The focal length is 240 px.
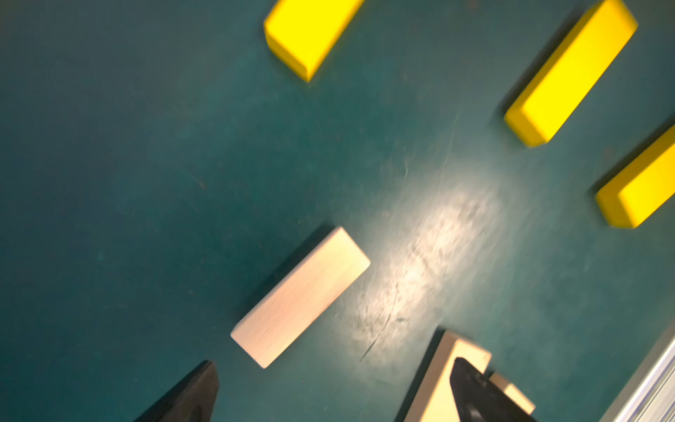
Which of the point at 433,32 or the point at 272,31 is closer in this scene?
the point at 272,31

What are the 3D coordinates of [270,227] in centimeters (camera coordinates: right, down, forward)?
(-4.0, 0.5, 14.6)

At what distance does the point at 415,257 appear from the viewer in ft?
0.528

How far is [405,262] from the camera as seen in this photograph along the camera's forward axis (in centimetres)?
16.0

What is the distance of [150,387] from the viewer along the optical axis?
0.146 meters

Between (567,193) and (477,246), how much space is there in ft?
0.255

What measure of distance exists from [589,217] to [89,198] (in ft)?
1.090

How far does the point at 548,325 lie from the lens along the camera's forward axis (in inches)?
7.16

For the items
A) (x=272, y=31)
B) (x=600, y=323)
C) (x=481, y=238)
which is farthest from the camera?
(x=600, y=323)

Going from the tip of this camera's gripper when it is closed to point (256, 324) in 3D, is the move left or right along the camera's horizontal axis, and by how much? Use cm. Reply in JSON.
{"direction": "left", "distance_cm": 4.6}

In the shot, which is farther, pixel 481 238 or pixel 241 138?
pixel 481 238

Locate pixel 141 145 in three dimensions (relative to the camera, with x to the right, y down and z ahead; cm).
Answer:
(-10.9, -3.8, 13.2)

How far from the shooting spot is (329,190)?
14.8 centimetres

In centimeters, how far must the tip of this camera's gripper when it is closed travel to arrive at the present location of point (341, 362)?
7.8

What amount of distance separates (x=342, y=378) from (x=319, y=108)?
167 mm

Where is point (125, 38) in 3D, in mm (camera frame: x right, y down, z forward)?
(-112, -90, 127)

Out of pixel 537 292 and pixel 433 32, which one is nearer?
pixel 433 32

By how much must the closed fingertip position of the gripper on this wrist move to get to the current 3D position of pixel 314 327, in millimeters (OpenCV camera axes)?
(-14, 17, 61)

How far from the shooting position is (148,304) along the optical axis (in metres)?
0.141

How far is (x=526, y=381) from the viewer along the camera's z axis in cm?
18.4

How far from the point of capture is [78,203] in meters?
0.131

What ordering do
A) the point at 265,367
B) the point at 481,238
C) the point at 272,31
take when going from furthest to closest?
the point at 481,238 > the point at 265,367 > the point at 272,31

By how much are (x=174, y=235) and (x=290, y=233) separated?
67 mm

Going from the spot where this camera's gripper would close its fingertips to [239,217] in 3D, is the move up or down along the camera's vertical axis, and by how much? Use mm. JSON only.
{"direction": "up", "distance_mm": 51}

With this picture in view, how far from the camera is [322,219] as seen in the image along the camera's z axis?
5.90 inches

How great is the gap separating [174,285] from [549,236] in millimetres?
258

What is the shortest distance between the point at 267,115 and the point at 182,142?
1.97 inches
